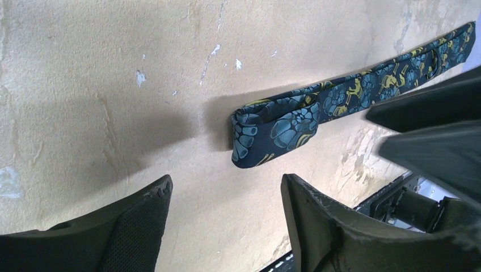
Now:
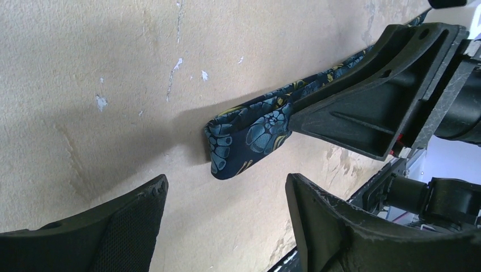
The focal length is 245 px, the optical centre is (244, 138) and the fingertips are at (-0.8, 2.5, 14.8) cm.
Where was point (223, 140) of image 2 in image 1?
[249, 129]
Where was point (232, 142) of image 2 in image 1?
[257, 133]
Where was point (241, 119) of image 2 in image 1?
[268, 111]
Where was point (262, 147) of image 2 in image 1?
[286, 142]
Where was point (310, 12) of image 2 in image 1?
[347, 14]
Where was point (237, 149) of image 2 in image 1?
[261, 141]
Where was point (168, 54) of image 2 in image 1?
[207, 38]
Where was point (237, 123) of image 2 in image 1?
[264, 115]
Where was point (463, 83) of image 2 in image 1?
out of view
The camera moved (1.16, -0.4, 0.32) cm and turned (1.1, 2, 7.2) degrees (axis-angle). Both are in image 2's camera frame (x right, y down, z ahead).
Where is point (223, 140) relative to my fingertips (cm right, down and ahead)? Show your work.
Match in image 1: (249, 129)
Lens distortion: small
Corrected for the turn = (249, 129) rotated by (-1.1, -2, -7.2) degrees = (240, 134)
Shift in x = 240 - 223 = 17 px
Pixels from centre = 240 - 244 = -4 px
Depth = (focal length * move right - pixels from centre * move ahead) / shift = (245 * 1.16 - (-4) * 0.32) / 17 = (284.2 - (-1.28)) / 17 = 285.48 / 17 = 16.8 cm
Right of the camera = (x - centre x) * depth / focal length = (223 - 244) * 16.8 / 245 = -1.4 cm
Down from the camera = (y - centre y) * depth / focal length = (140 - 138) * 16.8 / 245 = 0.1 cm
Offset = (right, down, depth) - fingertips = (-1.4, 0.1, 16.8) - (-0.8, 2.5, 14.8) = (-0.6, -2.4, 2.0) cm
Is that point where the fingertips would close? no
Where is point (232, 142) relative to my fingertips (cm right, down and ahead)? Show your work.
Match in image 1: (257, 133)
Lens distortion: small
Corrected for the turn = (257, 133) rotated by (-1.1, -2, -7.2) degrees = (248, 137)
Shift in x = 248 - 232 = 16 px
Pixels from centre = 248 - 244 = 4 px
Depth = (focal length * move right - pixels from centre * move ahead) / shift = (245 * 1.16 - 4 * 0.32) / 16 = (284.2 - 1.28) / 16 = 282.92 / 16 = 17.7 cm
Right of the camera = (x - centre x) * depth / focal length = (232 - 244) * 17.7 / 245 = -0.9 cm
Down from the camera = (y - centre y) * depth / focal length = (142 - 138) * 17.7 / 245 = 0.3 cm
Offset = (right, down, depth) - fingertips = (-0.9, 0.3, 17.7) - (-0.8, 2.5, 14.8) = (-0.1, -2.2, 2.9) cm
Is that point where the fingertips would close? no
